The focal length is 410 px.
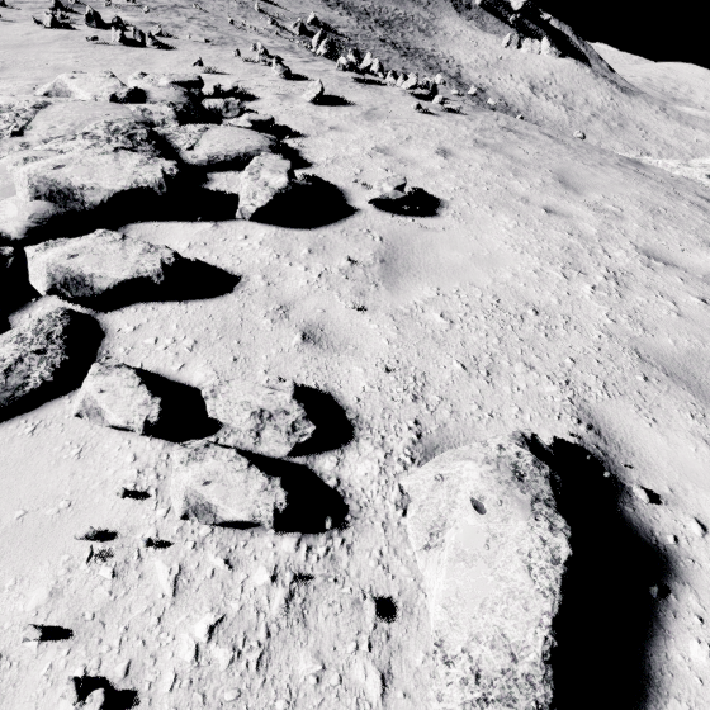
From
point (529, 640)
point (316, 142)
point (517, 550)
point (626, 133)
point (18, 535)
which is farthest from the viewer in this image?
point (626, 133)

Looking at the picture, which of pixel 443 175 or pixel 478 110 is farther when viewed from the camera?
pixel 478 110

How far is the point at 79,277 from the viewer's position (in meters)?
3.24

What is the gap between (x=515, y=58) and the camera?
68.1m

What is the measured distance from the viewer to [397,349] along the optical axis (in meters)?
3.08

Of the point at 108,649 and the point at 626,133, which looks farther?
the point at 626,133

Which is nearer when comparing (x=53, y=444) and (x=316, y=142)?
(x=53, y=444)

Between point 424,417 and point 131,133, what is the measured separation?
5.30 metres

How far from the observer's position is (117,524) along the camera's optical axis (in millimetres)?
2122

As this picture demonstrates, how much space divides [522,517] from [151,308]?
10.1 feet

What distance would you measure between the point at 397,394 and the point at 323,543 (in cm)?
106

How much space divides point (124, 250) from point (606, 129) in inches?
2650

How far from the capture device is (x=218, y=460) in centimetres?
214

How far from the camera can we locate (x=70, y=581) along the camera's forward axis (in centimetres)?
193

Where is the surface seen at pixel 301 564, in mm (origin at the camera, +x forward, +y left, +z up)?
(1991, 264, -1032)

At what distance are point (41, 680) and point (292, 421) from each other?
1497 millimetres

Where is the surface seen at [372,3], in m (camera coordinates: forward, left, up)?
(70.01, -2.97, 60.50)

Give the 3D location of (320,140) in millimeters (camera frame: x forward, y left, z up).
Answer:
(6845, 584, 3613)

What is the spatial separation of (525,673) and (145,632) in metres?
1.58

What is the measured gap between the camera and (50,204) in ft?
13.0

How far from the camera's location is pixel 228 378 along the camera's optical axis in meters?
2.82

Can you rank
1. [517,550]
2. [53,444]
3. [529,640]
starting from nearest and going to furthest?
[529,640], [517,550], [53,444]

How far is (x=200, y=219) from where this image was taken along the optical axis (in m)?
4.42
